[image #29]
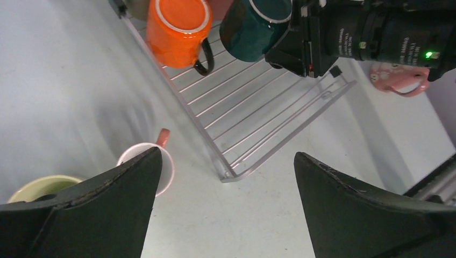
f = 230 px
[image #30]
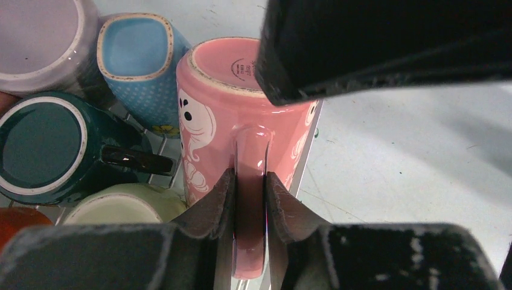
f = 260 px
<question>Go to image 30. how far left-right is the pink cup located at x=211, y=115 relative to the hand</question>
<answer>2.1 centimetres to the left, approximately.</answer>
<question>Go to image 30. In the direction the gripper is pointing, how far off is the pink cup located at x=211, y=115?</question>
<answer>1.4 centimetres along the approach axis.</answer>
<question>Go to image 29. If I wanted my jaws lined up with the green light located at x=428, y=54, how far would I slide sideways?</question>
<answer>It's 17.4 centimetres to the right.</answer>
